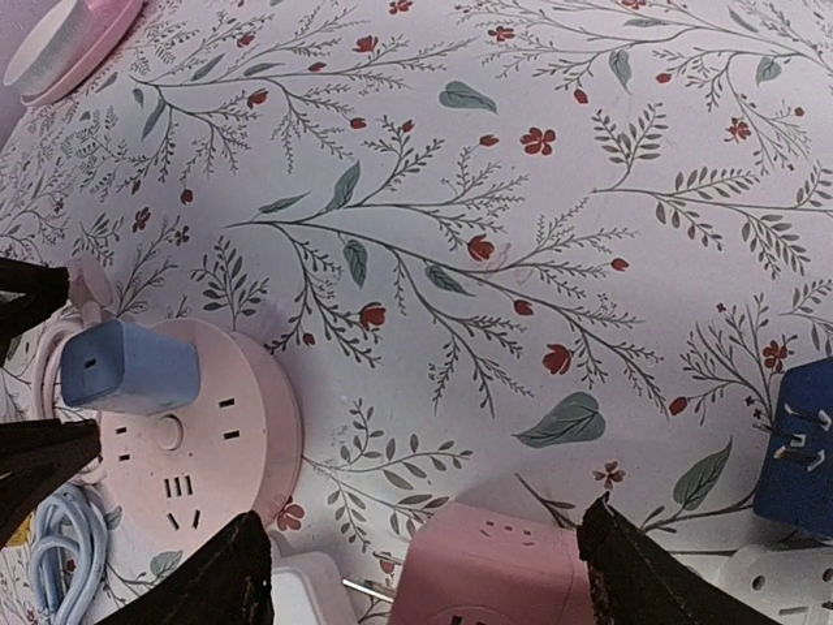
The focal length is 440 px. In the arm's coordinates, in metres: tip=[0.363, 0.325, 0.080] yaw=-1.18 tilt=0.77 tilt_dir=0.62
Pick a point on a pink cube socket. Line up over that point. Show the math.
Pink cube socket: at (508, 567)
Going straight down, the gripper lands at: (442, 520)
Error right in the image ~ 0.019 m
Error up in the image ~ -0.011 m
Image right, in the arm's axes = (cos(yaw), sin(yaw)) = (cos(-1.18), sin(-1.18)) = (0.381, -0.925)
Image up, in the arm's axes = (-sin(yaw), cos(yaw)) = (0.925, 0.381)
Move = error right * image right + error up * image up = 0.019 * (0.381, -0.925) + (-0.011) * (0.925, 0.381) = (-0.003, -0.022) m
Target = tip + move = (0.363, 0.325) + (-0.003, -0.022) = (0.360, 0.303) m
Distance to move = sqrt((-0.003)**2 + (-0.022)**2) = 0.022 m
Lined up before the move (within 0.02 m)? 0.022 >= 0.02, so no
